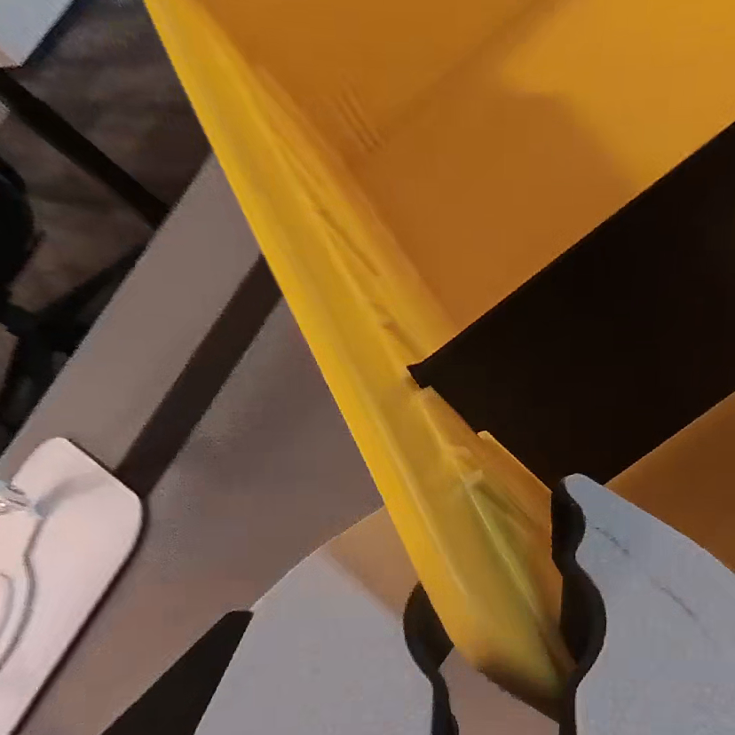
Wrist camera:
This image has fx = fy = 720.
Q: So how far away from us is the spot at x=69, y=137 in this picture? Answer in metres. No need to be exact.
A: around 1.94 m
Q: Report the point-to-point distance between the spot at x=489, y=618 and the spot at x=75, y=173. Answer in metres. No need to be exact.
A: around 3.50 m
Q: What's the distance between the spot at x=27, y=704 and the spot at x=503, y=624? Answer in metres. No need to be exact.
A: around 0.37 m
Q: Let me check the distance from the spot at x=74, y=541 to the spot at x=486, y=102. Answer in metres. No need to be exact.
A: around 0.32 m
